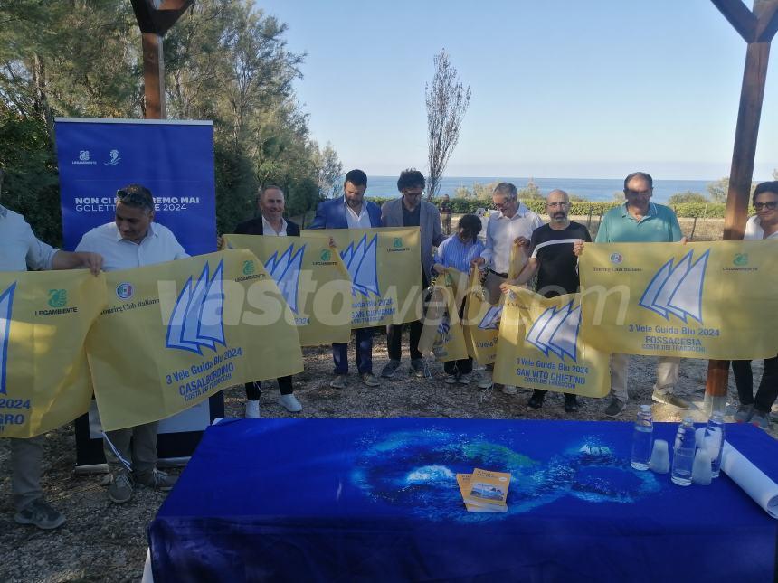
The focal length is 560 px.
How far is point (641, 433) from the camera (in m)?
2.449
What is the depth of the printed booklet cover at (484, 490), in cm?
214.1
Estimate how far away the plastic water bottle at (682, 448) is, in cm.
232.2
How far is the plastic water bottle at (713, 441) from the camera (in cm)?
232.8
